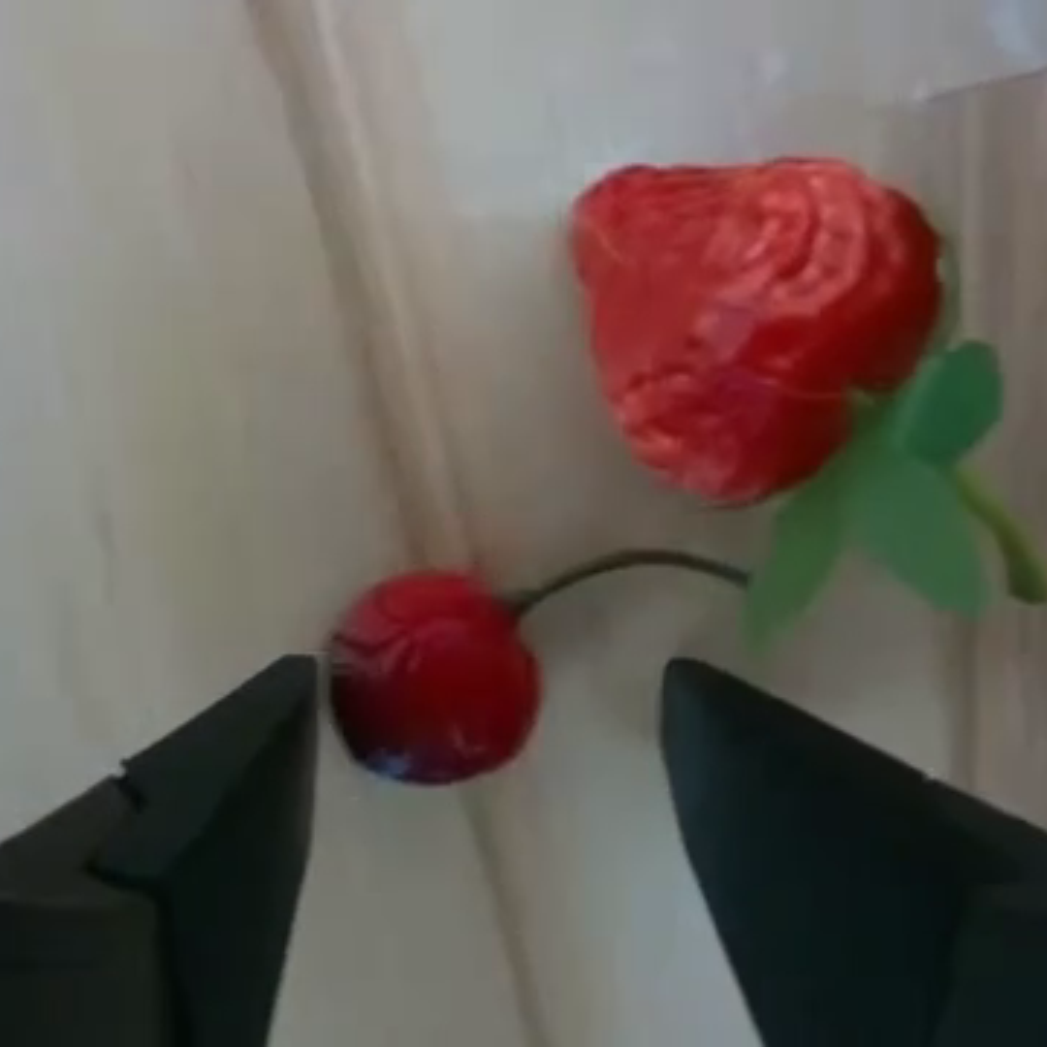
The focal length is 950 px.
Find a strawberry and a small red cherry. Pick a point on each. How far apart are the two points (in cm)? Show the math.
Strawberry: at (754, 315), depth ≈ 7.5 cm
Small red cherry: at (434, 676), depth ≈ 9.2 cm
Difference across the image ≈ 4.0 cm
Depth difference = 9.2 - 7.5 = 1.7 cm
Total distance = sqrt(difference across the image^2 + depth difference^2) = sqrt(4.0^2 + 1.7^2) = 4.3 cm
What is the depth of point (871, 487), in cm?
7.9
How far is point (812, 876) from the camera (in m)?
0.074
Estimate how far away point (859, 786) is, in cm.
7.2
